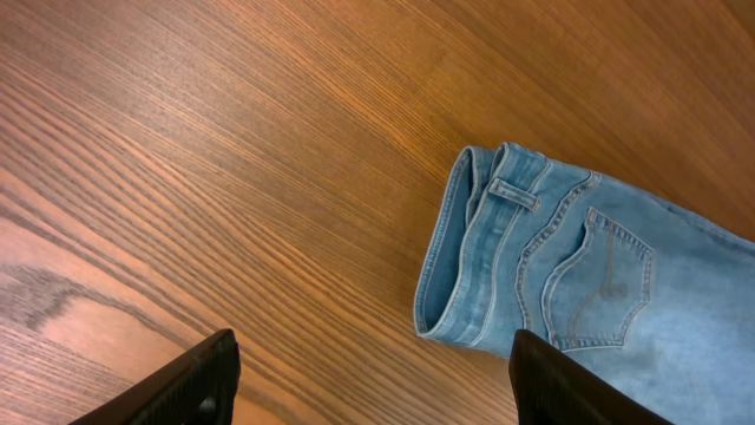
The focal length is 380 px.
Query: need to line the fingers up with the denim, which way, left or right?
Result: It's right for the denim.
Query: How far do I need to slide sideways to line up with the waistband? I need it in inches.
Result: Looks like 3.6 in right.
Query: How far does the hand need to go straight ahead to be even with the denim? I need it in inches.
Result: The denim: 8.4 in.
